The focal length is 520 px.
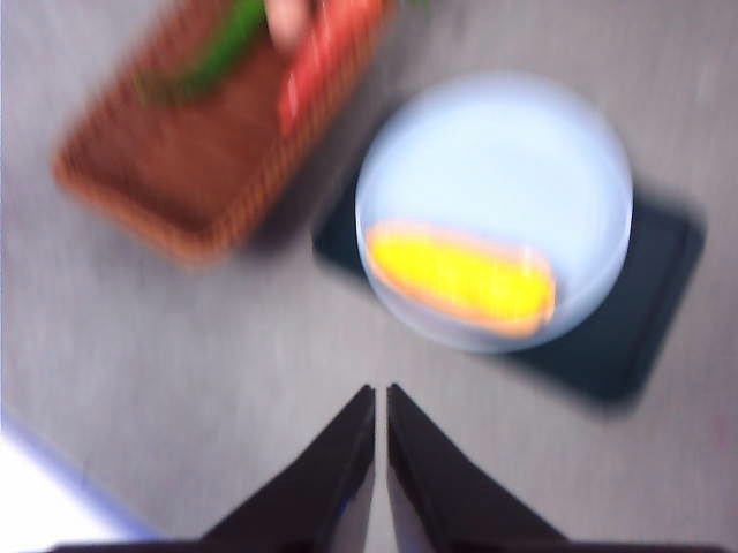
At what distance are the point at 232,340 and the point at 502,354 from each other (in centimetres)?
20.8

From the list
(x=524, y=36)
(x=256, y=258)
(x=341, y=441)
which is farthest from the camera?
(x=524, y=36)

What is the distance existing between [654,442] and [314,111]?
336 mm

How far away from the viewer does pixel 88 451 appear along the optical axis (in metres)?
0.400

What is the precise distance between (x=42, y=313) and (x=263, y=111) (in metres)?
0.265

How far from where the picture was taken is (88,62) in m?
0.558

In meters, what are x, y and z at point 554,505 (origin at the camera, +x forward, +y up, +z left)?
(0.333, -0.147, -0.112)

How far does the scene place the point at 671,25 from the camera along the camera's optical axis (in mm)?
451

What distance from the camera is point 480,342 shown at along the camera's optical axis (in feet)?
1.240

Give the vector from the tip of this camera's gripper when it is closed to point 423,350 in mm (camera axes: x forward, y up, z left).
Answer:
(262, -27, -33)

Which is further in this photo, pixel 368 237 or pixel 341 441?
pixel 368 237

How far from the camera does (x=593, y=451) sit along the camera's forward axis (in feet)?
1.116

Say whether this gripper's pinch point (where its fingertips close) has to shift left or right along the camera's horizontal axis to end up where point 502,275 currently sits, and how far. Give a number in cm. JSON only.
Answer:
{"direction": "right", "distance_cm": 8.4}

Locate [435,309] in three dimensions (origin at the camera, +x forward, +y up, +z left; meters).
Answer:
(0.380, -0.025, -0.042)

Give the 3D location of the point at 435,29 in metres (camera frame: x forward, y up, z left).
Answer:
(0.497, 0.234, -0.054)

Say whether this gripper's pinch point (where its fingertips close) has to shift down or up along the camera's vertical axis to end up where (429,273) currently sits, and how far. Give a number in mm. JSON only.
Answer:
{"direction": "up", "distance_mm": 31}

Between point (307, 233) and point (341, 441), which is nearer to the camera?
point (341, 441)

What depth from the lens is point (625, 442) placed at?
339mm

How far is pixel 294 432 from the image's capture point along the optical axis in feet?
1.235

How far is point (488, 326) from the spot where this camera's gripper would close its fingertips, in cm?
26.1

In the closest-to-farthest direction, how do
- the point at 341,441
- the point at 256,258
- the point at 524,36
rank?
the point at 341,441 < the point at 256,258 < the point at 524,36

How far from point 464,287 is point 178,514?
25.8cm

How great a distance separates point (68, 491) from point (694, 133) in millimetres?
556

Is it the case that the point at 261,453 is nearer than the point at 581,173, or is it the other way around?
the point at 261,453

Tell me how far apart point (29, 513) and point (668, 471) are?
17.87 inches

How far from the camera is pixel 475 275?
14.15 inches

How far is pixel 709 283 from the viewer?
36.7 centimetres
